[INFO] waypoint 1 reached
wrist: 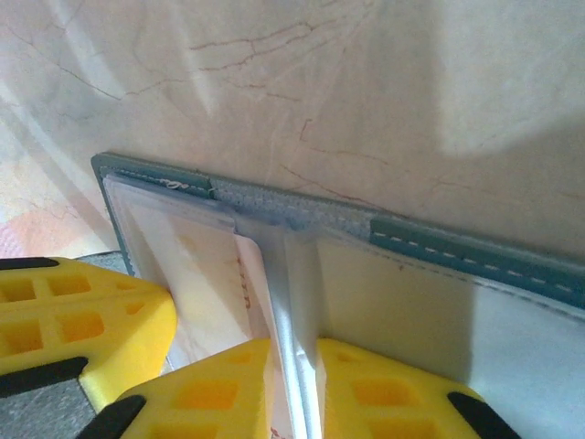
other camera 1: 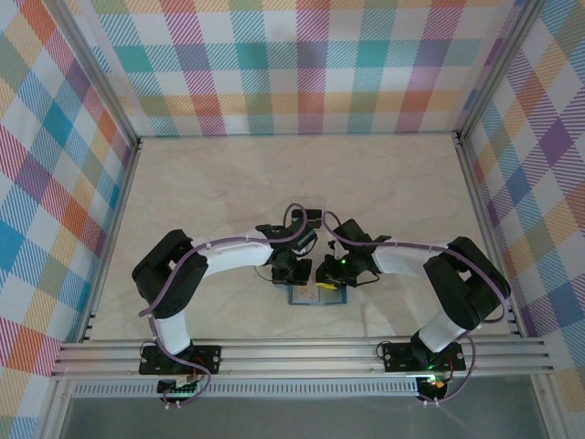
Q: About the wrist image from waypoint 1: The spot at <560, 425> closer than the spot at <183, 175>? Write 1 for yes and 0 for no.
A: 1
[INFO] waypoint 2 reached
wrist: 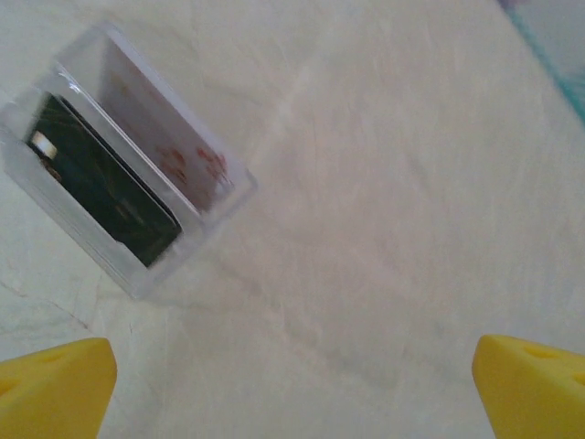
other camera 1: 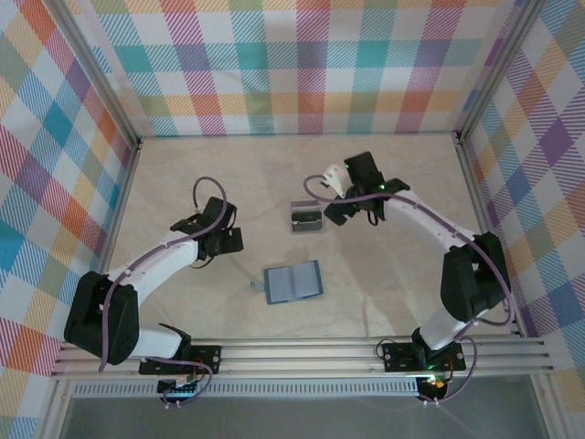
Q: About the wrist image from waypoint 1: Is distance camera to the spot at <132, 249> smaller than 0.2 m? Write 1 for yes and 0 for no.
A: 1
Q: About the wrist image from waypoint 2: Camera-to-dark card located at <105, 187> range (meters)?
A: around 0.171 m
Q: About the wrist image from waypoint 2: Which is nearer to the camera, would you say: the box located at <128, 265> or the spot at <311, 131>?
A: the box located at <128, 265>
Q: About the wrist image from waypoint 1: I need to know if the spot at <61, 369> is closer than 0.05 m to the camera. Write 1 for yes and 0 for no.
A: 0
